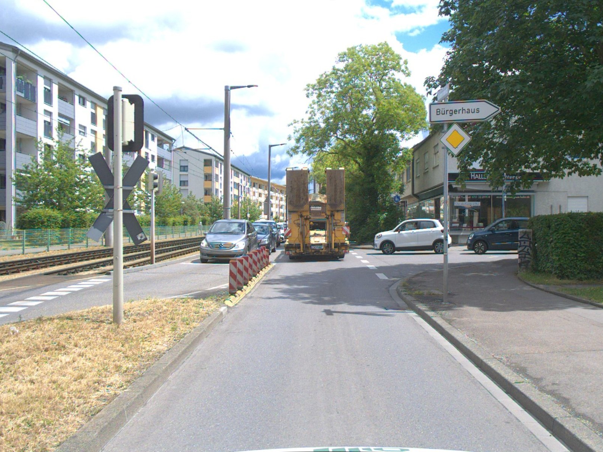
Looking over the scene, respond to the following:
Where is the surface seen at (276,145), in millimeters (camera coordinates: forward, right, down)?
(67602, -2777, -8466)

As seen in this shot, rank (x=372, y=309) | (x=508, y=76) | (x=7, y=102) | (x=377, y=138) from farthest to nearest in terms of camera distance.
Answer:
(x=7, y=102)
(x=377, y=138)
(x=508, y=76)
(x=372, y=309)

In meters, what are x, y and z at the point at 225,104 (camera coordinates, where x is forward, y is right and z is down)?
(38.76, -4.82, -7.35)

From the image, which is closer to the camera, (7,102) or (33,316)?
(33,316)

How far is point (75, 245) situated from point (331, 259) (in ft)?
54.7

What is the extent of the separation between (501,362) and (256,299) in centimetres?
655

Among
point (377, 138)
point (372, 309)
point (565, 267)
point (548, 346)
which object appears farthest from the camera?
point (377, 138)

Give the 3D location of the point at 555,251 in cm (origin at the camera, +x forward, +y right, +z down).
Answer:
(1350, 573, 55)

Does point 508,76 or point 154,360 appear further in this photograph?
point 508,76

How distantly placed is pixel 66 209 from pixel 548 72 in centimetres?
3602

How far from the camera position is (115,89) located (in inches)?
338

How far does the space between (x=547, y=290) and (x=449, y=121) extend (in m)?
4.05

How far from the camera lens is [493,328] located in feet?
26.9

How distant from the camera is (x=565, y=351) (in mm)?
6606

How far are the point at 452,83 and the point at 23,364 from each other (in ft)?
46.8

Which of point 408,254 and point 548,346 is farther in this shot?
point 408,254

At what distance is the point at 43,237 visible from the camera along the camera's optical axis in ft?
119

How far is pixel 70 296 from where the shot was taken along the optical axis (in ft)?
40.4

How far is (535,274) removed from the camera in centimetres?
1443

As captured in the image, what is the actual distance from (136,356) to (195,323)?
2104 millimetres

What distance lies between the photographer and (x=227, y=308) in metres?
9.97

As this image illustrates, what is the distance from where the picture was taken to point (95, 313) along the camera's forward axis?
9.09 m

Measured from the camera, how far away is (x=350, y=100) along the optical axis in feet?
118
